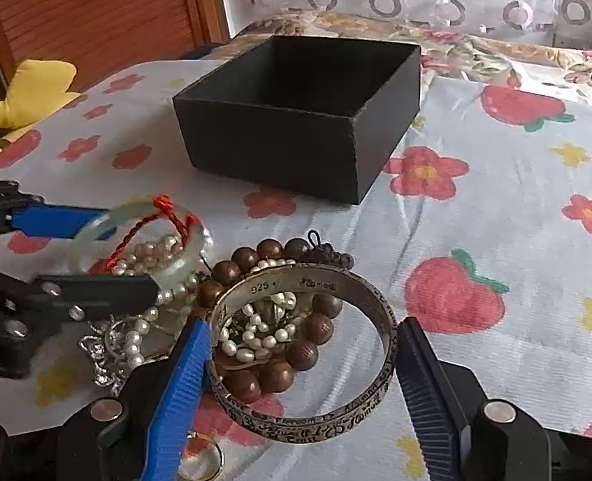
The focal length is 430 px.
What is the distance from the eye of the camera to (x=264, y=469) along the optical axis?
0.471 ft

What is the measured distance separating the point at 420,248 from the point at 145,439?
172 mm

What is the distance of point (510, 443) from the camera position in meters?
0.065

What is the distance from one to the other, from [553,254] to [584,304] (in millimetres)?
34

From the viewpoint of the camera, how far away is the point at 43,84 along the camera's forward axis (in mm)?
626

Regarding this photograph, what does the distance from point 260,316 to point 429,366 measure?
0.099 metres

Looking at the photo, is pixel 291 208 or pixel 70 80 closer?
pixel 291 208

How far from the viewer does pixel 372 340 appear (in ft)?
0.589

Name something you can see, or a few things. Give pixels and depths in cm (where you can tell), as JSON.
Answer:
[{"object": "small gold ring", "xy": [203, 463]}, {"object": "flowered bedspread", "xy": [584, 309], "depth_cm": 16.9}, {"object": "yellow plush toy", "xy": [25, 99], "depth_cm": 61.8}, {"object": "engraved silver bangle", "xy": [340, 421]}]

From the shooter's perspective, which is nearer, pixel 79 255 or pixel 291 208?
pixel 79 255

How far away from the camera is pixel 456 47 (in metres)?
1.109

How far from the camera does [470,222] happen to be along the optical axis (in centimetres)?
22.2

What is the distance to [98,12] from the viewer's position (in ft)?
3.004

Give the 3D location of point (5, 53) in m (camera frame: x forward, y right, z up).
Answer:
(0.707, -0.630, 0.392)

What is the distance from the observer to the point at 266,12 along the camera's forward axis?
209.8 centimetres

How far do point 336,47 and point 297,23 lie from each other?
1095 mm

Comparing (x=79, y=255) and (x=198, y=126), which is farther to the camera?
(x=198, y=126)

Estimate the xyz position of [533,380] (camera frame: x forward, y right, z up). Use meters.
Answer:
(0.150, 0.096, -0.058)
